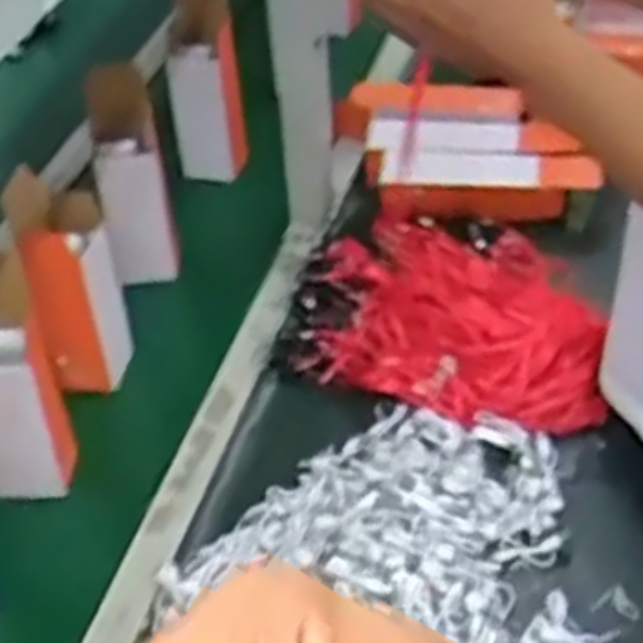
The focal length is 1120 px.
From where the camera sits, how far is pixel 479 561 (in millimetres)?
946

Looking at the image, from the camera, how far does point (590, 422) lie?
104.4cm

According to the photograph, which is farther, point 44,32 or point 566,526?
point 44,32

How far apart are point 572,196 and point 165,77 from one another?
508 millimetres

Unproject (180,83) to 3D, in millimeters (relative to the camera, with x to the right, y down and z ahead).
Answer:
(-172, -290, 1343)

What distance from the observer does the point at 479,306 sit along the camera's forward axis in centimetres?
115.9

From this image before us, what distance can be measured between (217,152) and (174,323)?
0.24 m

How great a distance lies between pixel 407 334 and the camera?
1184mm

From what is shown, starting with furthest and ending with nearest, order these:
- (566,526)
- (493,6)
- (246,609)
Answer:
1. (566,526)
2. (493,6)
3. (246,609)

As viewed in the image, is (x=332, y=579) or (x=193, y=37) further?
(x=193, y=37)

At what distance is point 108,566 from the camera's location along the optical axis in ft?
3.61

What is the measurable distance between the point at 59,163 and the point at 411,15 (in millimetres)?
852

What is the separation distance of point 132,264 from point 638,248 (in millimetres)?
643

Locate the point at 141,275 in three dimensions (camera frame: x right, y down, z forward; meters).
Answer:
(-0.204, -0.052, 1.266)

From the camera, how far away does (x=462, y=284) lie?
3.872 ft

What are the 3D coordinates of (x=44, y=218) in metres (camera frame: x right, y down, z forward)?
(-0.257, -0.095, 1.032)

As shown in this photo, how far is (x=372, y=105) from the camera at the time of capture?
1.49 metres

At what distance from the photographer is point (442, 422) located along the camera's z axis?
1069 mm

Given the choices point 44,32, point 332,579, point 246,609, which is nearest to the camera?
point 246,609

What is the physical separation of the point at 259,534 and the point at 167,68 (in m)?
0.63

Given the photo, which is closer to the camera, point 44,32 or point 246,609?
point 246,609

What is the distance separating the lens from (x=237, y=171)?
141.1cm

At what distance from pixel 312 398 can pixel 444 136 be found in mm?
372
